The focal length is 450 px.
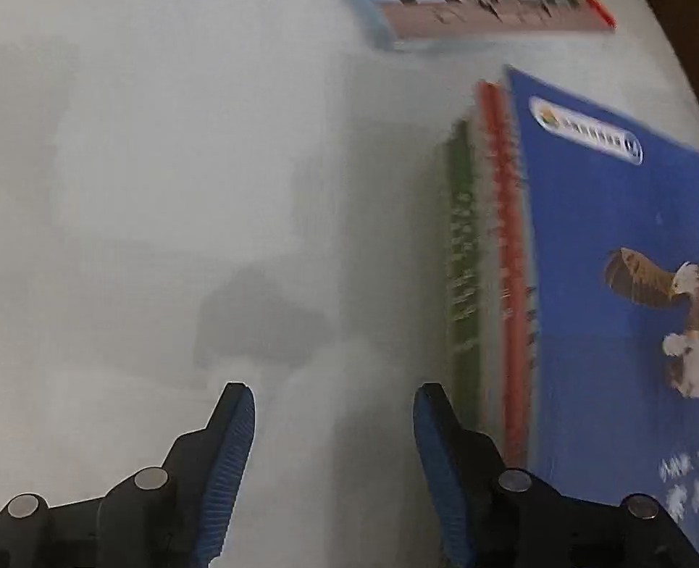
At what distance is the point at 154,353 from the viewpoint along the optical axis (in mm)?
144

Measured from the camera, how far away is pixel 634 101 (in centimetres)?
23.8

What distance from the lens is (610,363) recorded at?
5.13 inches

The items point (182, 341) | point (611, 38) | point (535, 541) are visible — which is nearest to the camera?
point (535, 541)

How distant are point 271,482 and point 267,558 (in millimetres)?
29

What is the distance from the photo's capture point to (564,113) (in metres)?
0.15

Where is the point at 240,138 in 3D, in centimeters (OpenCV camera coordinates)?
(-4.4, -5.9, 16.9)

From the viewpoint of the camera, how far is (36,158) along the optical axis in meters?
0.15

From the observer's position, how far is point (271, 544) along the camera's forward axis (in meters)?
0.14

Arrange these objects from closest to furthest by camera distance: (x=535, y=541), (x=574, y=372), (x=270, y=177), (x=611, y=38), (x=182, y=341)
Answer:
(x=535, y=541)
(x=574, y=372)
(x=182, y=341)
(x=270, y=177)
(x=611, y=38)

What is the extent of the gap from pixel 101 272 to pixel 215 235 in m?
0.04

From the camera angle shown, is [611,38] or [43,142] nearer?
[43,142]

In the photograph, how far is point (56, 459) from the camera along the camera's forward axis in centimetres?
12.6

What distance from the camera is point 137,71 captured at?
166mm

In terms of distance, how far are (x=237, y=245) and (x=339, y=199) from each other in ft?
0.14

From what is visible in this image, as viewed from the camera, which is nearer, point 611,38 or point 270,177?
point 270,177

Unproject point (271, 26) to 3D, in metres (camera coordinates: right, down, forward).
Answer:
(-0.036, -0.123, 0.186)

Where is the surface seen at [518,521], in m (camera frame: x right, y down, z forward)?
(0.031, 0.043, 0.068)

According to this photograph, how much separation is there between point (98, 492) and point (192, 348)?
0.213 ft

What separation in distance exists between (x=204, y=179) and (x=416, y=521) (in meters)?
0.15

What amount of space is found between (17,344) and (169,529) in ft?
0.37

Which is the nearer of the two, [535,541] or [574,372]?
[535,541]

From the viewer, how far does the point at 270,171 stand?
6.64 inches
